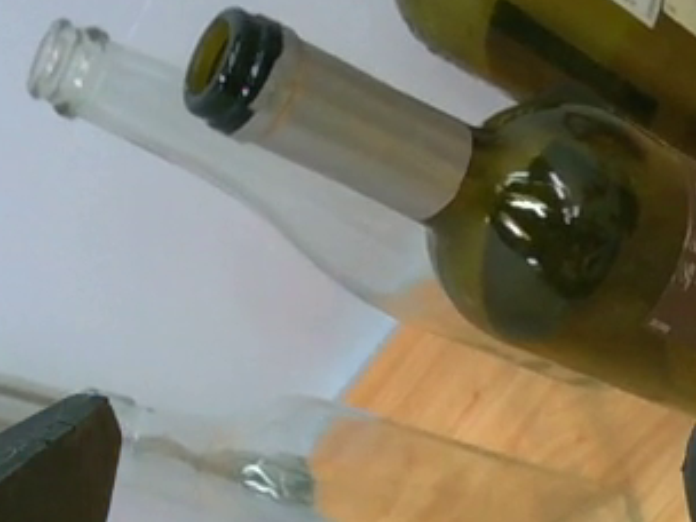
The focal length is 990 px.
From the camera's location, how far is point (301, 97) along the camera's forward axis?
0.230 meters

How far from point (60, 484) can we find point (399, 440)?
251mm

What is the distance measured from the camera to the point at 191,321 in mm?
636

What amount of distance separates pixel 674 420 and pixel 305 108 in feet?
0.950

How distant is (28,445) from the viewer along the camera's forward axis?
12.2 centimetres

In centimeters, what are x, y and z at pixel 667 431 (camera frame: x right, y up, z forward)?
(14.8, -7.9, 44.7)

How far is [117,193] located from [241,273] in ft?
0.319

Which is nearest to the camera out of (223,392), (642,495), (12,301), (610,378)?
(610,378)

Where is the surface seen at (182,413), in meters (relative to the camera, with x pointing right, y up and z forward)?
(-0.113, -0.105, 0.683)

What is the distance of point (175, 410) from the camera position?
670 millimetres

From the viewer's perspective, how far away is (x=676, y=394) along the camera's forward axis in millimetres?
302

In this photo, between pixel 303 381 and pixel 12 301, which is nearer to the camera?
pixel 12 301

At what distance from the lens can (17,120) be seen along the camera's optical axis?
524mm

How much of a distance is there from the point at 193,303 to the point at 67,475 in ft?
1.639

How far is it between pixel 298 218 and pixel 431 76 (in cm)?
21.7

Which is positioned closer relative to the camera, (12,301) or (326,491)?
(326,491)

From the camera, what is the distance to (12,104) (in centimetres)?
51.8

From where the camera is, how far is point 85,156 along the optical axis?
54.6 cm

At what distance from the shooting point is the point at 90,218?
1.870ft

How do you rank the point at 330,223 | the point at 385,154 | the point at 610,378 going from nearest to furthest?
the point at 385,154 < the point at 610,378 < the point at 330,223

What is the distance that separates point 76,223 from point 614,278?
0.383 metres

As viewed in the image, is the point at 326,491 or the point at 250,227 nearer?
the point at 326,491

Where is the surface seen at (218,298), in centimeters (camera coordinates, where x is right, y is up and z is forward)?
(-8.1, -2.5, 63.1)
